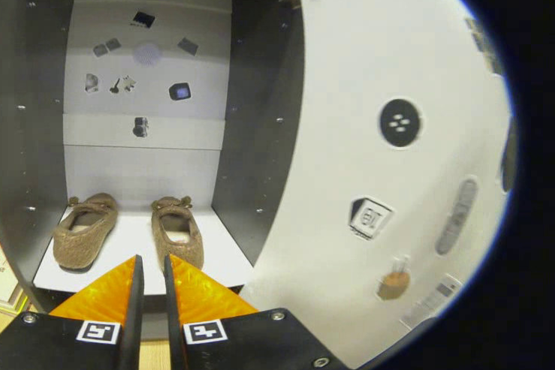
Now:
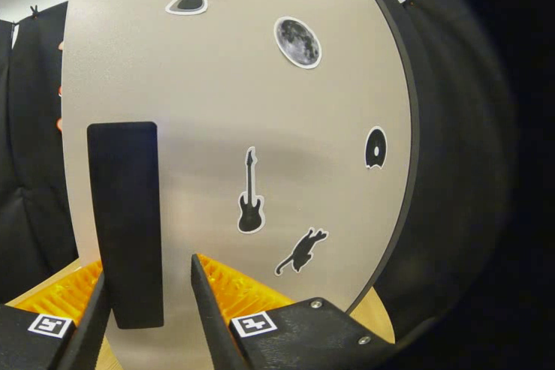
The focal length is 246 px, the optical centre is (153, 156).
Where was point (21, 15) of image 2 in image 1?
out of view
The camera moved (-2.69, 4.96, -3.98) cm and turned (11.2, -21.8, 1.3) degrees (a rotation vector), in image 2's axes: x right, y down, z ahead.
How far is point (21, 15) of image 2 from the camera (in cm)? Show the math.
Same point in image 1: out of view, so can't triangulate
Depth by eye ≈ 98.5 cm
